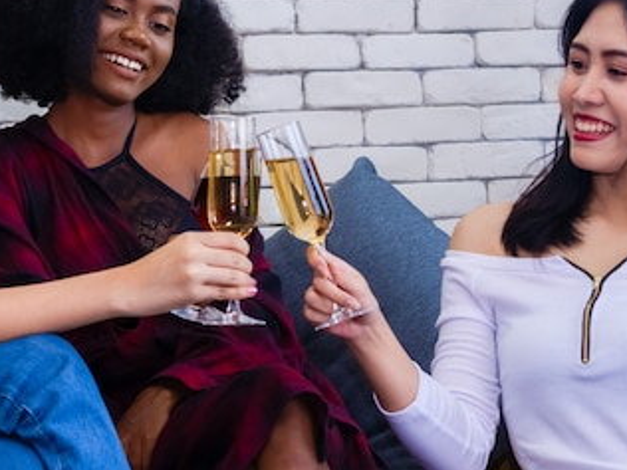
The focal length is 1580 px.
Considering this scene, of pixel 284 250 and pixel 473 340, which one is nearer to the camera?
pixel 473 340

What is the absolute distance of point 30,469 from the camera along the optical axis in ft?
5.75

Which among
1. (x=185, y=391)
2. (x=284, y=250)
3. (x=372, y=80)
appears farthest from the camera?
(x=372, y=80)

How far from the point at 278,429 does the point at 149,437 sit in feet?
0.79

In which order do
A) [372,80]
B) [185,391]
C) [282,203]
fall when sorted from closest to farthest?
[282,203], [185,391], [372,80]

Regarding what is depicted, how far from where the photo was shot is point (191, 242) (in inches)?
73.4

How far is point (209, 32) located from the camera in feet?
8.74

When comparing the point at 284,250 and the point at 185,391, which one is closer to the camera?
the point at 185,391

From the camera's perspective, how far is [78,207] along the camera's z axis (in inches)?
93.7

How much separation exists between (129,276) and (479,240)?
541mm

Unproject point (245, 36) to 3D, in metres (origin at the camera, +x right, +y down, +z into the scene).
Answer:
(-0.15, -0.42, 3.34)

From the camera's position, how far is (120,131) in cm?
250

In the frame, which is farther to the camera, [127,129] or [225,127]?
[127,129]

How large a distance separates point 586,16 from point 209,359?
72 cm

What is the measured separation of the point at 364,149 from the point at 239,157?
1525 mm

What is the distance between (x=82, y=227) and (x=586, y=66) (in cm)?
78

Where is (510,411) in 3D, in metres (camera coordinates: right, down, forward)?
(0.26, 0.23, 2.12)

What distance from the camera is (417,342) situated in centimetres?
249

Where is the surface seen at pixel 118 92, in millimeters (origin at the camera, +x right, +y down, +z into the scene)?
(-303, -221, 2425)

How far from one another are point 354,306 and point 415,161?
152 cm

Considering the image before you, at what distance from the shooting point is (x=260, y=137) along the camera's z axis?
6.19ft

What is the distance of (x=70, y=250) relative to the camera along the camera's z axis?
2.34 m

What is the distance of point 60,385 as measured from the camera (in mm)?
1769
